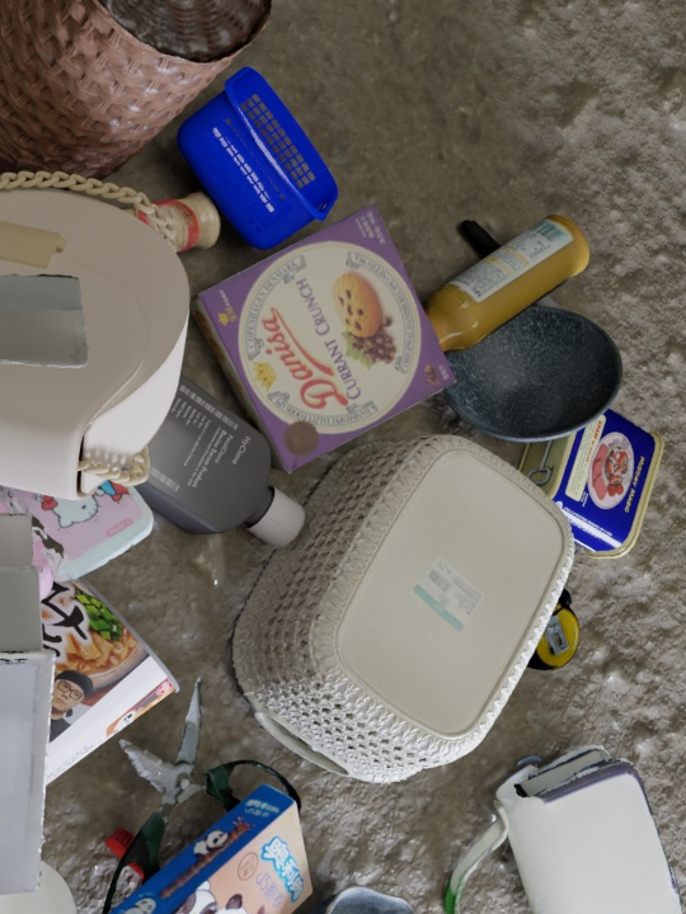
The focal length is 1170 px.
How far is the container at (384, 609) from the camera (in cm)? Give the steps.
Endpoints: (498, 457), (307, 760)
Physical size ≈ 25.2 cm
Apparent size = √((498 − 307)² + (760 − 457)²) = 358 px
Distance from the camera = focal length × physical size / apparent size = 1170 × 25.2 / 358 = 82.4 cm
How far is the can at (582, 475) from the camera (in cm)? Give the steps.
Endpoints: (528, 443), (619, 557)
Physical size ≈ 12.0 cm
Apparent size = √((619 − 528)² + (557 − 443)²) = 146 px
Distance from the camera = focal length × physical size / apparent size = 1170 × 12.0 / 146 = 96.2 cm
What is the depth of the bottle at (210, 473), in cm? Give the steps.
Endpoints: (153, 436), (299, 533)
Physical size ≈ 12.2 cm
Apparent size = √((299 − 153)² + (533 − 436)²) = 175 px
Distance from the camera = focal length × physical size / apparent size = 1170 × 12.2 / 175 = 81.6 cm
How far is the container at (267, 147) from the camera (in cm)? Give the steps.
Endpoints: (226, 79), (321, 221)
Physical size ≈ 12.0 cm
Apparent size = √((321 − 226)² + (221 − 79)²) = 171 px
Distance from the camera = focal length × physical size / apparent size = 1170 × 12.0 / 171 = 82.1 cm
